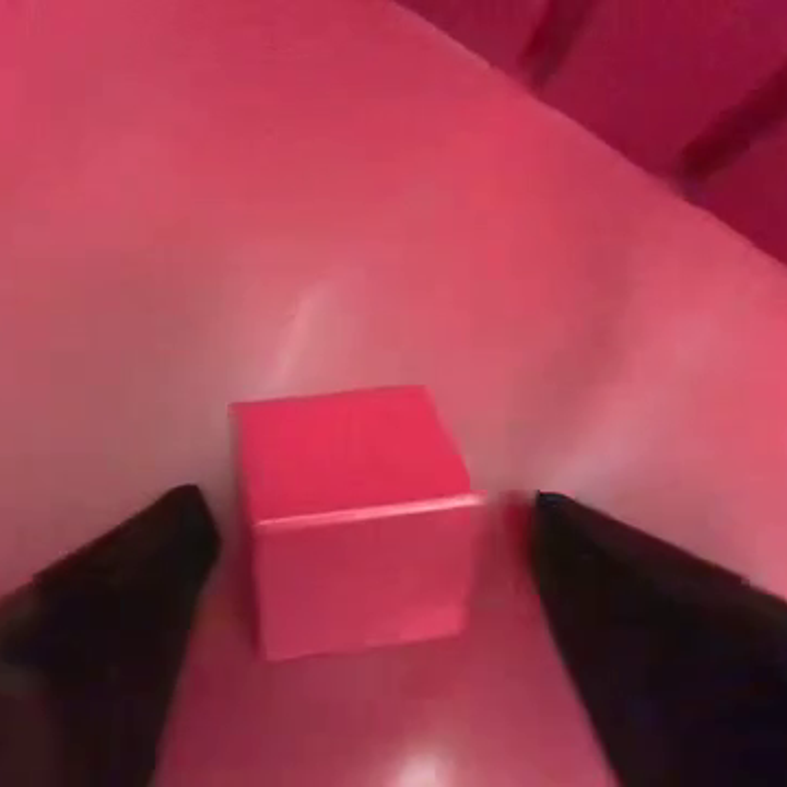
(1) From this photo, how wide is the red block at (366, 512)? Answer in a sentence.
Solution: It's about 29mm across.
(2) How far does the red block at (366, 512) lie from the point of view of this shot? Tell me briefly.
Solution: Approximately 87mm.
